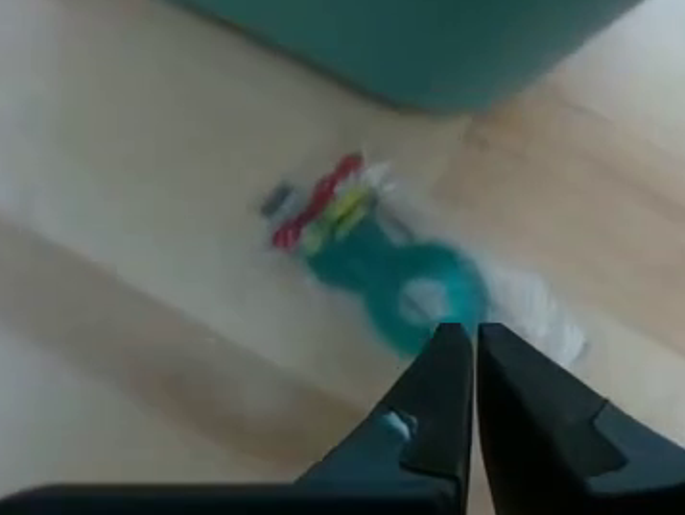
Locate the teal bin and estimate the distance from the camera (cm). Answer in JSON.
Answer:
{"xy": [449, 4], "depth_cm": 8.5}

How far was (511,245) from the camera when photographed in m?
0.14

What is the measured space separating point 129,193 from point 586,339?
0.344ft

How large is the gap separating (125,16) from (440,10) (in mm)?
88

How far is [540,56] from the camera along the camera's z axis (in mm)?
101

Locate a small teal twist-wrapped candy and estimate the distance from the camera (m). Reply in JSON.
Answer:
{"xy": [394, 279], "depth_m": 0.132}

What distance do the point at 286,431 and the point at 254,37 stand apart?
87mm

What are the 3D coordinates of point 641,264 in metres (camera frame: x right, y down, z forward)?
(0.070, 0.002, 0.138)

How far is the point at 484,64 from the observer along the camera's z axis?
0.341 feet

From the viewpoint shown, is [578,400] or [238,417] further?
[238,417]

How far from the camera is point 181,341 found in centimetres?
13.5

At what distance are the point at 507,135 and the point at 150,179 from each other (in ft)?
0.26

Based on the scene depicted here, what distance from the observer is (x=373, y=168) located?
0.14 m

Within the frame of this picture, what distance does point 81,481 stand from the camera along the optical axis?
131mm

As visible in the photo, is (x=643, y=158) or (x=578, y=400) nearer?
(x=578, y=400)

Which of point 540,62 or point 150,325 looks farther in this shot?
point 150,325

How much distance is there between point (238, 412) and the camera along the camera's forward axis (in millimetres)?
133

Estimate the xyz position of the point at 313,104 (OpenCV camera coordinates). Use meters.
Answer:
(-0.006, -0.035, 0.144)

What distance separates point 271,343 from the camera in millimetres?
135
